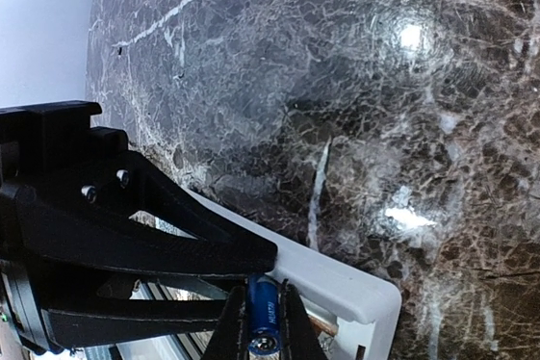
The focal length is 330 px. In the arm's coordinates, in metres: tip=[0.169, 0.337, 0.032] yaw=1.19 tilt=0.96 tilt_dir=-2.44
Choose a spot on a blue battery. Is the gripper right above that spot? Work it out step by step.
Blue battery: pixel (264, 308)
Going straight down, the gripper lands at: (263, 299)
Offset right in the picture ~ 0.008 m
Offset up in the picture ~ 0.002 m
Picture right, in the arm's axes = (cos(yaw), sin(yaw)) = (cos(1.19), sin(1.19)) = (0.372, 0.928)
Picture up, in the arm's axes = (-sin(yaw), cos(yaw)) = (-0.928, 0.372)
Move = offset right * picture right + offset up * picture up = 0.008 * (0.372, 0.928) + 0.002 * (-0.928, 0.372) = (0.001, 0.008) m
Target = tip + move = (0.169, 0.337) + (0.001, 0.008) = (0.170, 0.345) m
Distance to move = sqrt(0.001**2 + 0.008**2) = 0.008 m
Lined up (within 0.02 m)? 0.008 < 0.02, so yes
